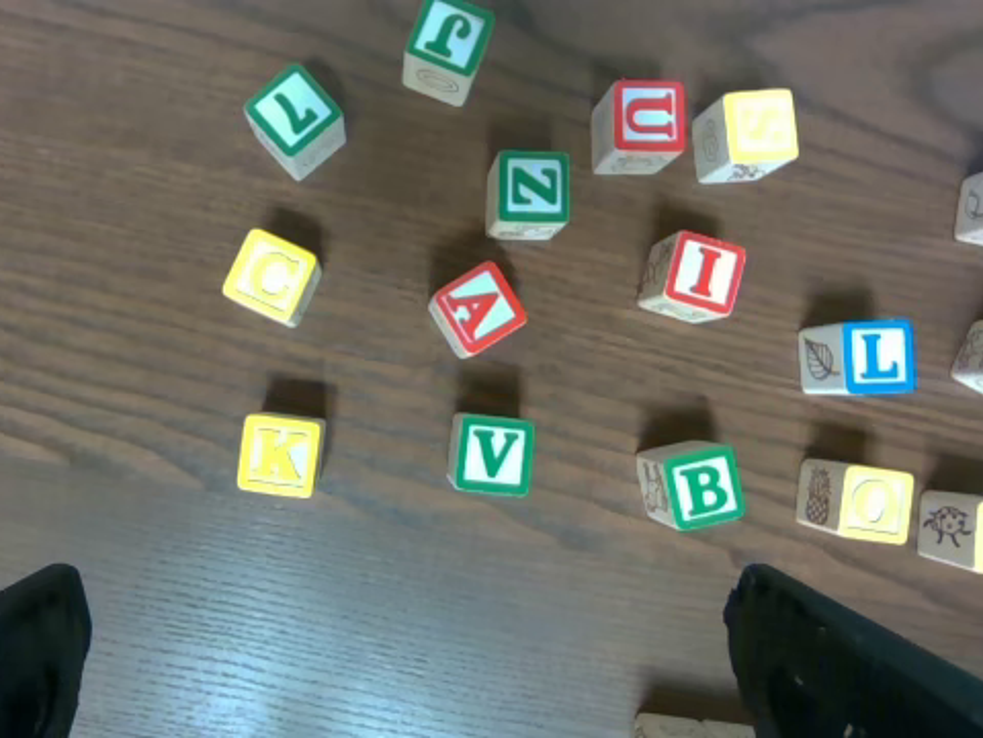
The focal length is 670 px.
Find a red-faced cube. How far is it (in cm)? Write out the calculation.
Position in the image: (476, 310)
Edges: (443, 332), (511, 289)
Span in pixels = sqrt((511 - 443)^2 + (332 - 289)^2) = 80 px
Actual span: about 3.2 cm
Distance from the camera = focal length * actual span / span in pixels = 670 * 3.2 / 80 = 26.8 cm
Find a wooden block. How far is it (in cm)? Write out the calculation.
Position in the image: (463, 44)
Edges: (413, 36), (480, 61)
Span in pixels = sqrt((480 - 413)^2 + (61 - 36)^2) = 72 px
Actual span: about 2.9 cm
Distance from the camera = focal length * actual span / span in pixels = 670 * 2.9 / 72 = 27.0 cm
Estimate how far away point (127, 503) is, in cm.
29.0
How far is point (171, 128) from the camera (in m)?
0.30
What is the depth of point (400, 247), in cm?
29.9
